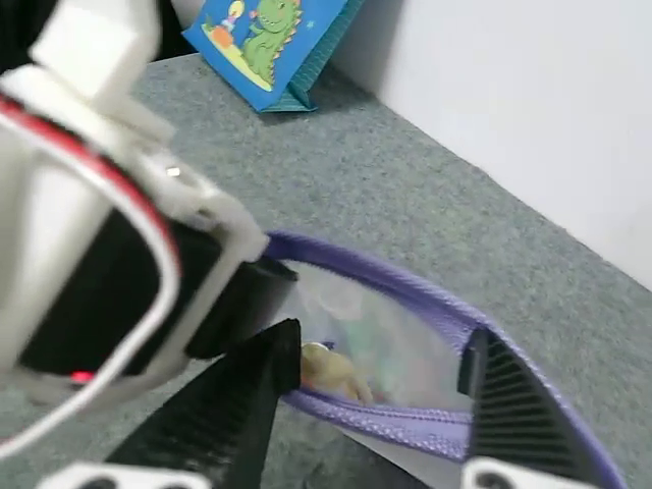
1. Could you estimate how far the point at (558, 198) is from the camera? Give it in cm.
45.7
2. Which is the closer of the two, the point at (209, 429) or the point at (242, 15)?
point at (209, 429)
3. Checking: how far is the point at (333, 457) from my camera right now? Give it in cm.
28.0
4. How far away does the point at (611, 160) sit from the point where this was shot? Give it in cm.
40.6
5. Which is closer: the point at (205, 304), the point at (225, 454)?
point at (225, 454)
